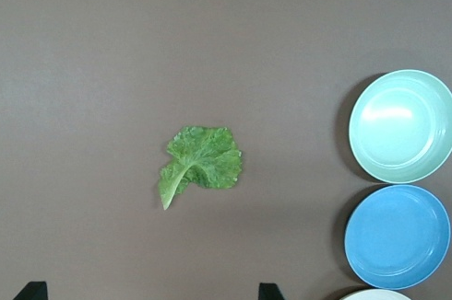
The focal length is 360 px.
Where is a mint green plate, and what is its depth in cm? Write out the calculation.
Location: (405, 116)
Endpoints: (404, 70), (404, 182)
Size in the image = 182 - 70 = 112 px
Physical size ≈ 19.7 cm
Depth = focal length · physical size / size in the image = 360 · 19.7 / 112 = 63.3 cm
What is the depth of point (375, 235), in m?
0.662
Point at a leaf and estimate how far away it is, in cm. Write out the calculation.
Location: (206, 160)
Endpoints: (160, 173), (236, 147)
Size in the image = √((236 - 160)² + (173 - 147)²) = 80 px
Physical size ≈ 14.1 cm
Depth = focal length · physical size / size in the image = 360 · 14.1 / 80 = 63.5 cm
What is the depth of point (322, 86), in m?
0.630
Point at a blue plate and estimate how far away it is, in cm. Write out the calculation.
Location: (398, 229)
Endpoints: (398, 185), (398, 288)
Size in the image = 288 - 185 = 103 px
Physical size ≈ 19.8 cm
Depth = focal length · physical size / size in the image = 360 · 19.8 / 103 = 69.2 cm
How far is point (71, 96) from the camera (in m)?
0.612
